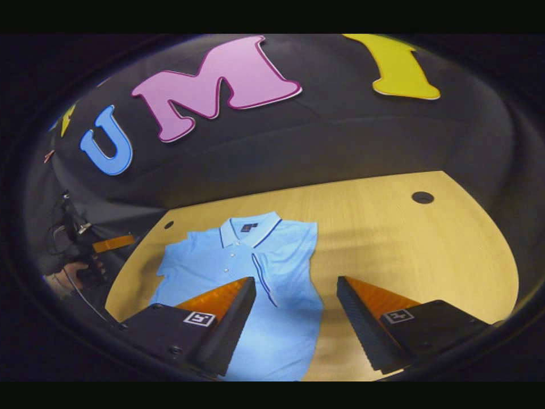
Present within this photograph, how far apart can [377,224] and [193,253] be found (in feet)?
1.564

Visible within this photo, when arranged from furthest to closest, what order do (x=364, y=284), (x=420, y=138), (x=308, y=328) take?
1. (x=420, y=138)
2. (x=308, y=328)
3. (x=364, y=284)

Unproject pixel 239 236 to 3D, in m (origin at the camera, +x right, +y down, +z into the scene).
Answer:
(-0.086, 0.091, 0.427)

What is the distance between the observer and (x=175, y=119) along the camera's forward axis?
0.339 meters

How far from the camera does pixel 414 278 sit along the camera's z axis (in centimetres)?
18.1

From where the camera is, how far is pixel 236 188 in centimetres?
57.0

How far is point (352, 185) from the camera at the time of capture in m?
0.459

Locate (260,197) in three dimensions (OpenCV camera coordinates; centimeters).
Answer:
(-3.8, -2.6, 56.1)

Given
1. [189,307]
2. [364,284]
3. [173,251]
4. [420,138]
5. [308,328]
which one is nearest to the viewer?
[189,307]

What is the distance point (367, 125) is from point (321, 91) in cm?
14.6

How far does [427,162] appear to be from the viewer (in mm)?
350

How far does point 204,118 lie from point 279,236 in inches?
15.18

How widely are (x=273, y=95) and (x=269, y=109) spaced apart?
0.044m

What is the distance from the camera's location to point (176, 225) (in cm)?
59.3

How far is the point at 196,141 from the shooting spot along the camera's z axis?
41.2cm

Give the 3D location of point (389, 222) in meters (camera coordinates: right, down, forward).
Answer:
(0.248, 0.040, 0.304)

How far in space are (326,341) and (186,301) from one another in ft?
0.703

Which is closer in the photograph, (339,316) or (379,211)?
(339,316)

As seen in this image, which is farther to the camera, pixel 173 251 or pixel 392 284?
pixel 173 251

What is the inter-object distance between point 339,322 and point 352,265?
12.1cm

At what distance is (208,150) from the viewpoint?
438mm

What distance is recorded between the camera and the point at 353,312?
0.275 ft

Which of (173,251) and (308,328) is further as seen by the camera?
(173,251)
